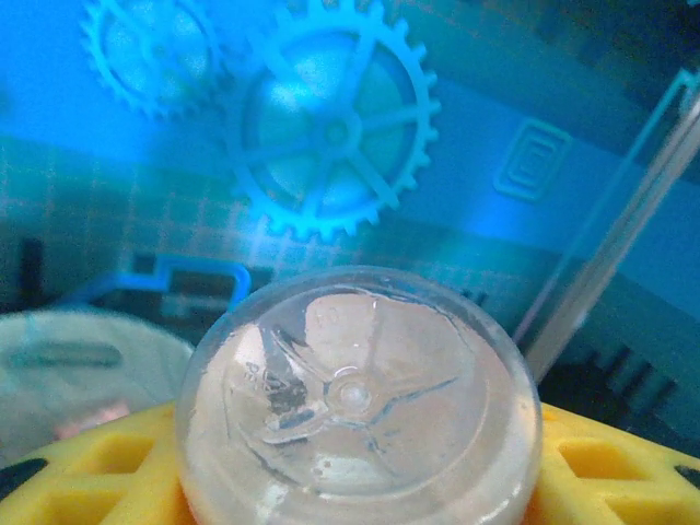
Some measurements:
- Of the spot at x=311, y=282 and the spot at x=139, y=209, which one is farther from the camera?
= spot at x=139, y=209
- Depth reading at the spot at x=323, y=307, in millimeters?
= 78
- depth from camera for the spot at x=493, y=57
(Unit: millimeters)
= 539
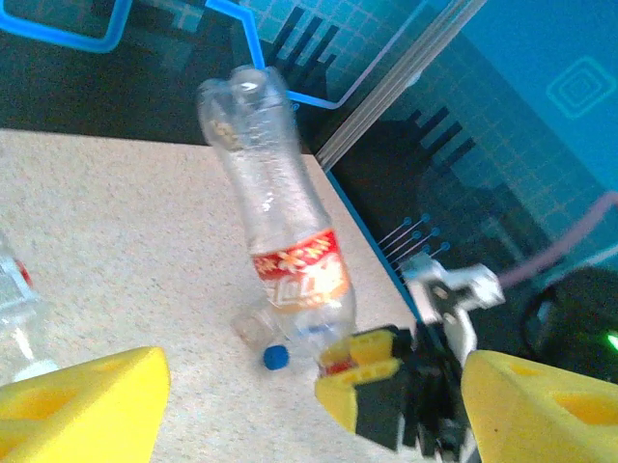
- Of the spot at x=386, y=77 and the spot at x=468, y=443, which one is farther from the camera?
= spot at x=386, y=77
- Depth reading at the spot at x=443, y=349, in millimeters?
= 265
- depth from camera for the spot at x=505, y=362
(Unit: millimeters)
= 80
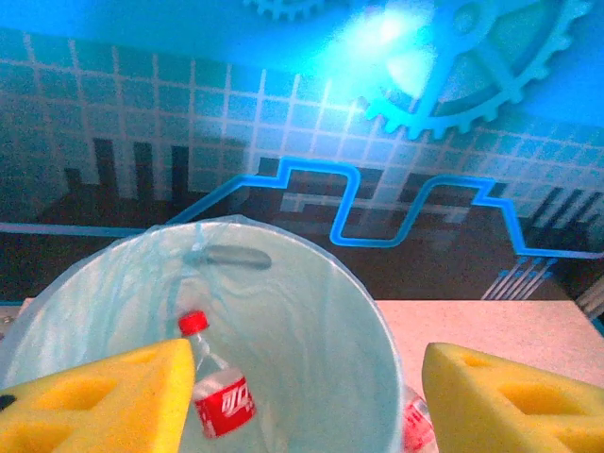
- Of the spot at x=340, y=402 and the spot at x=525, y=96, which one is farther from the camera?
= spot at x=525, y=96
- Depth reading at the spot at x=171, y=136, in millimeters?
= 431
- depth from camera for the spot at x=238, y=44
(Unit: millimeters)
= 377
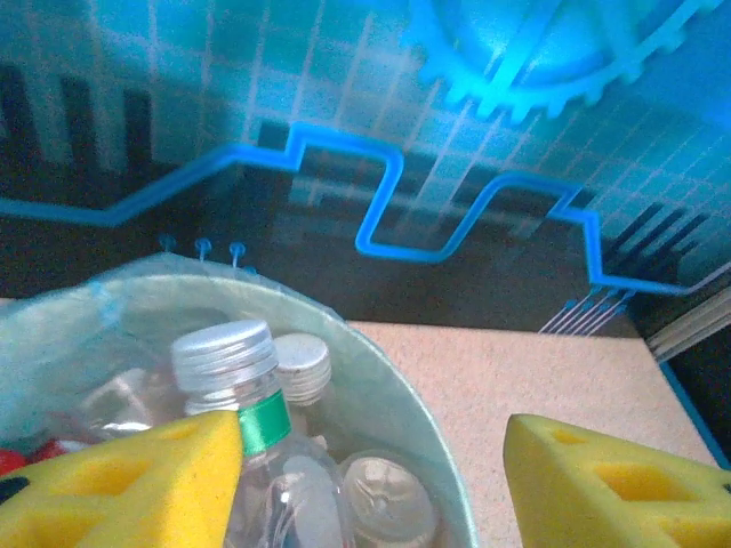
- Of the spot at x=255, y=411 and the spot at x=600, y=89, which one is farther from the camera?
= spot at x=600, y=89
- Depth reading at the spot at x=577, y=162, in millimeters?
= 476
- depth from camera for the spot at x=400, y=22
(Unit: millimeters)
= 338
